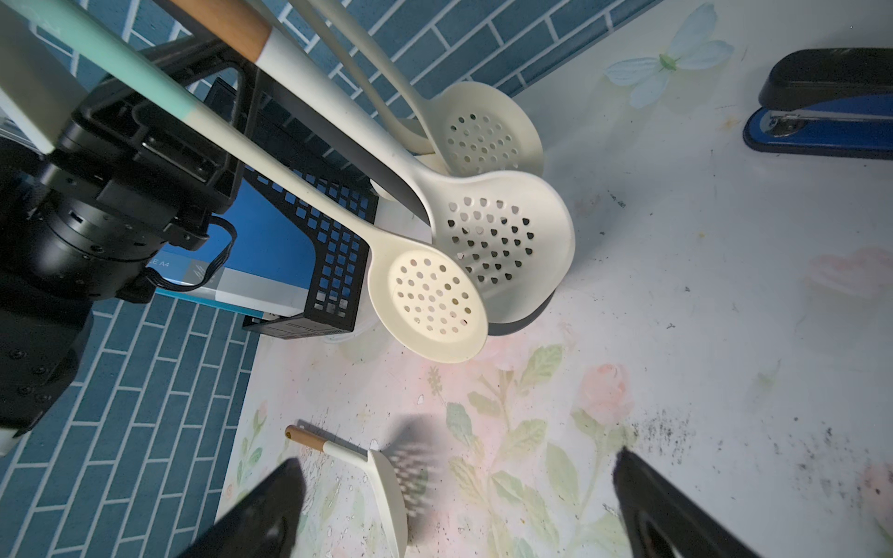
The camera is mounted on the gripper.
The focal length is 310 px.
How much reach is still needed along the approach axis to get level with the blue stapler at (821, 111)? No need to be exact. Write numbers in words. -> nineteen centimetres
What lateral offset separates the blue stapler at (821, 111) from the gripper's fingertips? No need to be exact. Write numbers in words. -> twenty-six centimetres to the right
How far is the wooden handle at (225, 24) from my fingertips? No need to be exact. Write numbers in words. -> seventeen centimetres
Give the vertical distance between the gripper's pointing direction and the mint handle at (140, 76) in the hand-mounted camera view. No need to be exact. Write numbers in words. -> ten centimetres up
What is the projected distance from the fingertips to the mint handle at (140, 76) along the approach direction? No need to be exact. Write numbers in words. -> eight centimetres
Check the wrist cam and decide if the hand goes up or down to aim at the blue stapler at (821, 111). -> up
Q: lateral offset of the mint handle at (140, 76) from the end effector's fingertips. No need to be exact. Write numbers in words. -> twelve centimetres to the left
